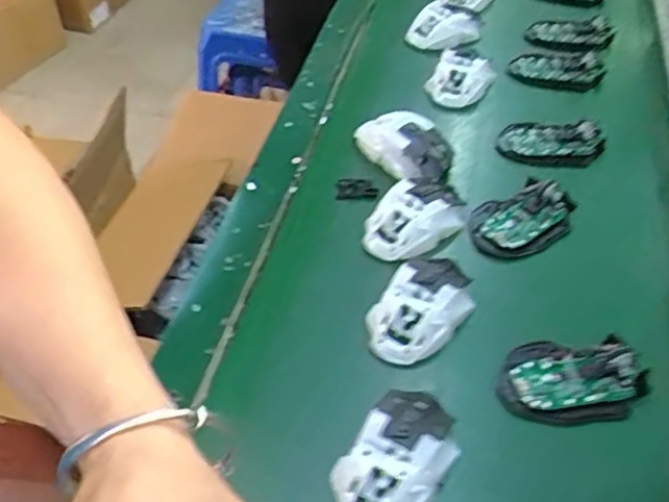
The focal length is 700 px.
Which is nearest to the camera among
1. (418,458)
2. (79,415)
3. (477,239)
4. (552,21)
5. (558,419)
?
(79,415)

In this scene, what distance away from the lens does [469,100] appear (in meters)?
0.80

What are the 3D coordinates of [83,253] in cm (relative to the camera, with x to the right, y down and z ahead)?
(-10.7, 0.1, 29.7)

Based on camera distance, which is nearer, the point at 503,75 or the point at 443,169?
the point at 443,169

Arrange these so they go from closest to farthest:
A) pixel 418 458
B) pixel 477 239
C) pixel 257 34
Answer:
pixel 418 458, pixel 477 239, pixel 257 34

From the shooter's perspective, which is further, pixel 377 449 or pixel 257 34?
pixel 257 34

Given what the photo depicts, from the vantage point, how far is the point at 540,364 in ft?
1.80

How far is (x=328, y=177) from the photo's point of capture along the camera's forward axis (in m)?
0.71

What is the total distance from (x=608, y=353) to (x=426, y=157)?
266mm

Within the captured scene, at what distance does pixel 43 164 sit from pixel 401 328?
320 millimetres

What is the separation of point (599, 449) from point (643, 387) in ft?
0.21

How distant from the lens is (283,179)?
28.04 inches

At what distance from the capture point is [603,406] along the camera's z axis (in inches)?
20.99

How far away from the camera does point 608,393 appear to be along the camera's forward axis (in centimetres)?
53.5

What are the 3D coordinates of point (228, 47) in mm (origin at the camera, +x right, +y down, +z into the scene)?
(-225, -434, 1481)

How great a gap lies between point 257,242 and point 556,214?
0.935 ft

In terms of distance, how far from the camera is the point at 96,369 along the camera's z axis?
249mm

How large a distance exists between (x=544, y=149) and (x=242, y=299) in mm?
362

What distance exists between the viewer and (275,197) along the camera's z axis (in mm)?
690

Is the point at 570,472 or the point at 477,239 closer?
the point at 570,472

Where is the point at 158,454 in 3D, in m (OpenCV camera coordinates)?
(-0.056, 0.066, 0.224)

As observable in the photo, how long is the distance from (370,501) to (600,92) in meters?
0.63

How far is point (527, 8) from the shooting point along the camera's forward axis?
3.127 ft
